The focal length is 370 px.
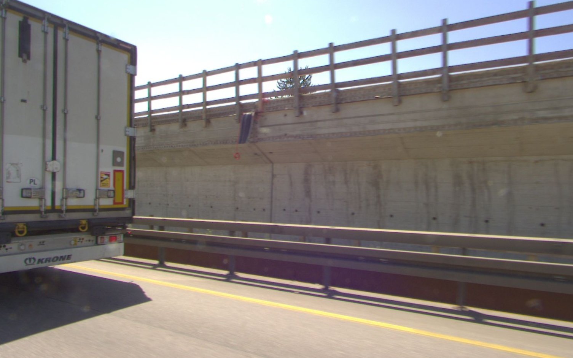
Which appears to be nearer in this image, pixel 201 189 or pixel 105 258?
pixel 105 258

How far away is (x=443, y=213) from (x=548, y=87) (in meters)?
3.48

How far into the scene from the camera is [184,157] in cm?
1361

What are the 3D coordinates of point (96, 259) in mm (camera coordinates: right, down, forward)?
(-2894, 1192, 5777)

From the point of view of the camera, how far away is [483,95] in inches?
310

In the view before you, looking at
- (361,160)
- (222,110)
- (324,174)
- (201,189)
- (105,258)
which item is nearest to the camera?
(105,258)

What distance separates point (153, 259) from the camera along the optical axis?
9.11m

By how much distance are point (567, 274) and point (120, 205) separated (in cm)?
908

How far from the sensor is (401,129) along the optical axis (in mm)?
8820

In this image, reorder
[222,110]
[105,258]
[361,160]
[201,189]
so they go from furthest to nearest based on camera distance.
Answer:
[201,189] > [222,110] > [361,160] > [105,258]

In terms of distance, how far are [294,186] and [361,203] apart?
223 centimetres

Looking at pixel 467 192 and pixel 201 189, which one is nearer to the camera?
pixel 467 192

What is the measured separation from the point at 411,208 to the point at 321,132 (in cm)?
306

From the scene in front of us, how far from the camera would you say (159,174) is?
15054mm

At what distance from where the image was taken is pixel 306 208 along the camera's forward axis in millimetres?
11419

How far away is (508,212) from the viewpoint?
8.51m

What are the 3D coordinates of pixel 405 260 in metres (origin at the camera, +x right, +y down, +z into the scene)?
(3.14, 2.07, 9.76)

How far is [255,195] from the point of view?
40.8 ft

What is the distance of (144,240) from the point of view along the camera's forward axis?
307 inches

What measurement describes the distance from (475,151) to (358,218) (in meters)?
3.46

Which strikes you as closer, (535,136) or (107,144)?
(107,144)

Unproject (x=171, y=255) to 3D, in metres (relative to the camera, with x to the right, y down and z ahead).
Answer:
(-2.71, 1.76, 8.90)

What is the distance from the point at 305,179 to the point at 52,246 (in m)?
7.25
